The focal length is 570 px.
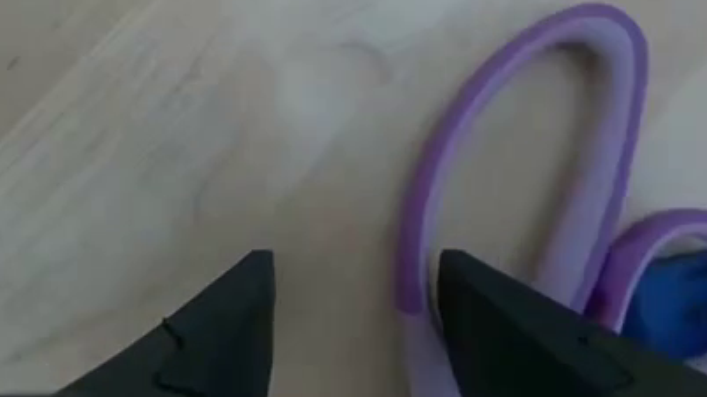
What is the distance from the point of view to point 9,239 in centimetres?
9.7

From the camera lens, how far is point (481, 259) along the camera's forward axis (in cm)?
11.2

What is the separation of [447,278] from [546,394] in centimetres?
3.3

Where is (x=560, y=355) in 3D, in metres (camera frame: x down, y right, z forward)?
(0.018, 0.024, 0.069)

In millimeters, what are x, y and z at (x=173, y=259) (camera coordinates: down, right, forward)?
(11, -33, 102)

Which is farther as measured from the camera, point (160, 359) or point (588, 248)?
point (588, 248)

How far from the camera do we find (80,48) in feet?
0.325

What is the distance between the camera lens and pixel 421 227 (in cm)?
10.7

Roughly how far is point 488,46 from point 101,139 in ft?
0.249

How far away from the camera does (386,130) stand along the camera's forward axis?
10.9 centimetres

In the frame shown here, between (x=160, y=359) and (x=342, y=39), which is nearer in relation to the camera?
(x=160, y=359)

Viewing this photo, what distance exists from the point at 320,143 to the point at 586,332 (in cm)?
5.5

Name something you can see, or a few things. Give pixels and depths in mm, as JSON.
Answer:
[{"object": "small blue block", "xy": [692, 304], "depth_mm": 115}]

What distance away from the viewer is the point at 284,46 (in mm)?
106

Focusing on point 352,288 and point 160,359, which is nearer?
point 160,359

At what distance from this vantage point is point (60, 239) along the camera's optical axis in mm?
98

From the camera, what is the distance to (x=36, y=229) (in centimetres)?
9.7
